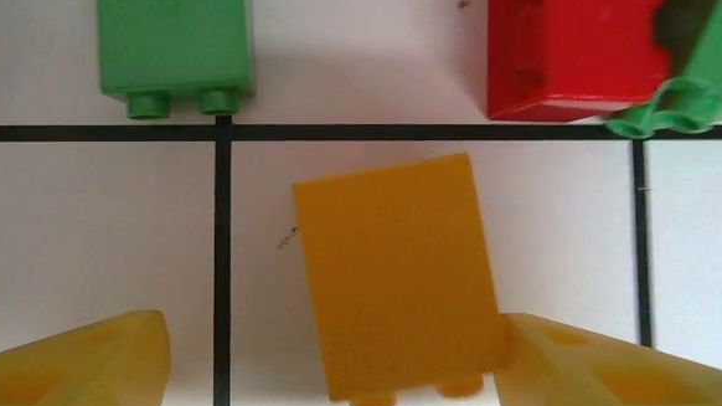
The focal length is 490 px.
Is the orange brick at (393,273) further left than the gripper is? No.
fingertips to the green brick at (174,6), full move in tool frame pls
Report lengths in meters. left 0.033, up 0.055, forward 0.037
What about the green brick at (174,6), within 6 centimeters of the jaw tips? No.
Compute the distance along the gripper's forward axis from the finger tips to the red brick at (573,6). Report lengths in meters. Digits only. 0.022
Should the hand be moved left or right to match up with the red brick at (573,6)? right
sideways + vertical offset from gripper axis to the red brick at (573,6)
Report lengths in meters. right 0.044, up 0.058
